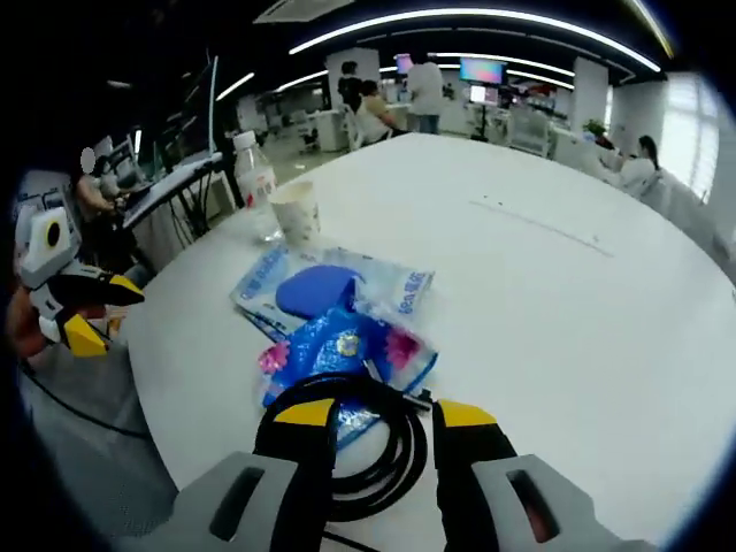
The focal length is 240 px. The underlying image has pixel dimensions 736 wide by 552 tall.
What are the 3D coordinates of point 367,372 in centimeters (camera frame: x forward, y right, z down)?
(18.0, -0.9, 6.6)

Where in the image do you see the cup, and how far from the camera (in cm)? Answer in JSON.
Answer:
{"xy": [300, 213], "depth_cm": 29.0}

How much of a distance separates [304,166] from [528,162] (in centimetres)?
311.6

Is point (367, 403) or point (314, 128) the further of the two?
point (314, 128)

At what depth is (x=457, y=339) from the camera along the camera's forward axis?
0.212 m

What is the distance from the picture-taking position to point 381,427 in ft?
0.535

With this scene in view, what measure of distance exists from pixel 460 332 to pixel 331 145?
152.14 inches

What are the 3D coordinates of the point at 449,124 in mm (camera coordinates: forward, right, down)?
(3545, 1248, -2911)

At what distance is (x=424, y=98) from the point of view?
88.75 inches

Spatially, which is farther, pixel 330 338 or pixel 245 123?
pixel 245 123

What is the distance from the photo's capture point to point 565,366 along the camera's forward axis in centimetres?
17.3

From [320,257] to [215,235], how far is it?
0.305 meters

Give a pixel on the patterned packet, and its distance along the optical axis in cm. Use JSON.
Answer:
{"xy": [344, 351], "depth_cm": 19.5}

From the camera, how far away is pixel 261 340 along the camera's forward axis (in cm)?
22.9

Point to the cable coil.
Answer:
(368,442)

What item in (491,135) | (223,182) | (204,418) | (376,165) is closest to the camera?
(204,418)

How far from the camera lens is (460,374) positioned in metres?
0.188

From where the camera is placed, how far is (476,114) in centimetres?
261.5

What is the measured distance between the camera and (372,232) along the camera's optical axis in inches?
13.73

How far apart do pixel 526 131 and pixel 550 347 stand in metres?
3.103
